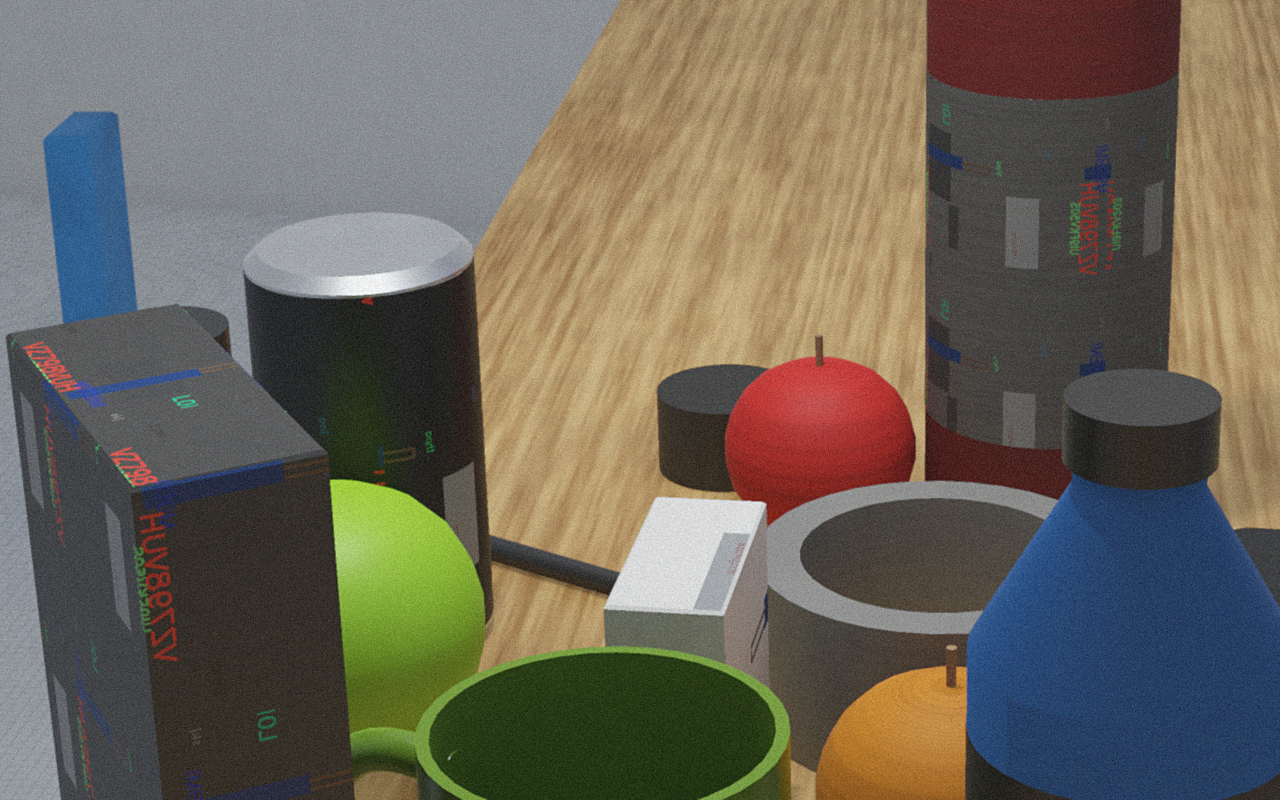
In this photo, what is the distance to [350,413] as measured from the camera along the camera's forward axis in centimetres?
81.6

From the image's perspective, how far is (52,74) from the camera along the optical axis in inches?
141.82

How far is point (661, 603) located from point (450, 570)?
0.10m

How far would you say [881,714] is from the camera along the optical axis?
2.278 ft

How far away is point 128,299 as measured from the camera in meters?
2.71

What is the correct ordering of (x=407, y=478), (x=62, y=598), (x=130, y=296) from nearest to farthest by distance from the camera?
1. (x=62, y=598)
2. (x=407, y=478)
3. (x=130, y=296)

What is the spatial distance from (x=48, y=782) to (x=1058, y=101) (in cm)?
155.9

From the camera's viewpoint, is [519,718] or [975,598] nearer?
[519,718]

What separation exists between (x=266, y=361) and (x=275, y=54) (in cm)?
272.0

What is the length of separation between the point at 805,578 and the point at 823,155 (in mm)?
558

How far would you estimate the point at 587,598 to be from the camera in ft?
2.93

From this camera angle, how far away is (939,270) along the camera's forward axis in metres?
0.89

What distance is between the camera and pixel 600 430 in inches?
40.14

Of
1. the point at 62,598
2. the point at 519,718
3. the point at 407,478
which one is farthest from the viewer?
the point at 407,478

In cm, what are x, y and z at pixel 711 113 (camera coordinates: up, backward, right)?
(13.7, -139.1, 3.4)

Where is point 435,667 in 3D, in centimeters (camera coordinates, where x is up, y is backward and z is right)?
(-7.1, -76.7, -5.4)

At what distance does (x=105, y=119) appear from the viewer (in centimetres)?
263.9

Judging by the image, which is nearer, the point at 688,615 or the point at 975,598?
the point at 688,615

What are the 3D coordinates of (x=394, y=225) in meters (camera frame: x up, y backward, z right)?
(0.051, -0.847, -0.072)

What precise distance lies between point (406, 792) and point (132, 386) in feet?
0.85

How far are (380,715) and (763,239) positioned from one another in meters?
0.49

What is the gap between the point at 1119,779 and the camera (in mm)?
551
